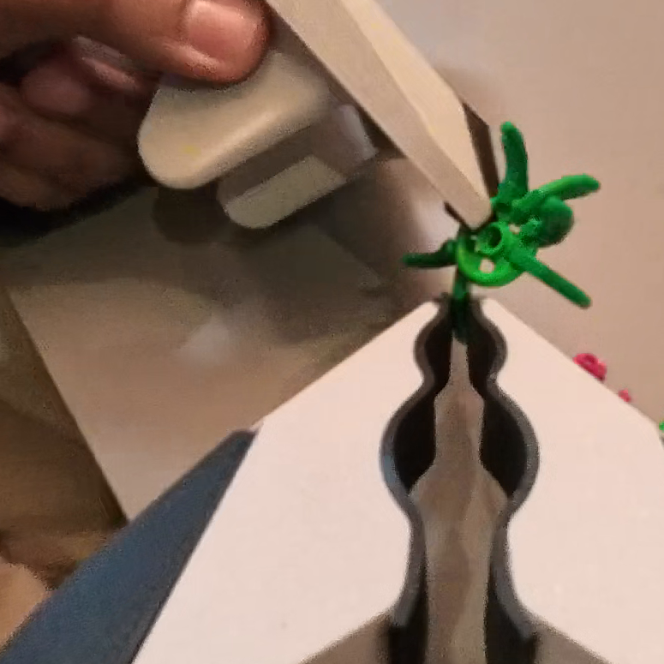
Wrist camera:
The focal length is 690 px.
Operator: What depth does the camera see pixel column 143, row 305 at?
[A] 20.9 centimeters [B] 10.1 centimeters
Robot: [A] 20.9 centimeters
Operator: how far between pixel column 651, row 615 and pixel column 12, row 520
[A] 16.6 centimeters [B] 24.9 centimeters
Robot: [B] 24.9 centimeters
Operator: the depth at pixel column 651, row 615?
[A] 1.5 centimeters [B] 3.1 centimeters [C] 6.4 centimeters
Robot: [C] 6.4 centimeters
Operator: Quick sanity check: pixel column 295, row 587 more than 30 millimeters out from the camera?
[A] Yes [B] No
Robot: [A] Yes
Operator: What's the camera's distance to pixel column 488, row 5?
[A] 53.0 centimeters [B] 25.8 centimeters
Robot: [B] 25.8 centimeters
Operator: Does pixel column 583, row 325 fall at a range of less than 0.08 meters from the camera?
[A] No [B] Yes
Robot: [A] No
